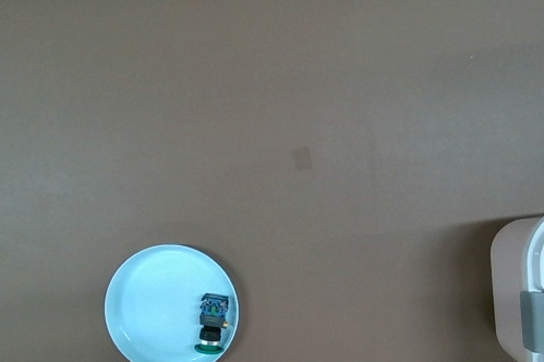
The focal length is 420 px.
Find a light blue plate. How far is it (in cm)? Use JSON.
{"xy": [156, 290], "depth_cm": 59.1}
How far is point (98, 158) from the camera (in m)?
0.578
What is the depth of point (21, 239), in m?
0.589
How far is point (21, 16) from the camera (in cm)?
56.2
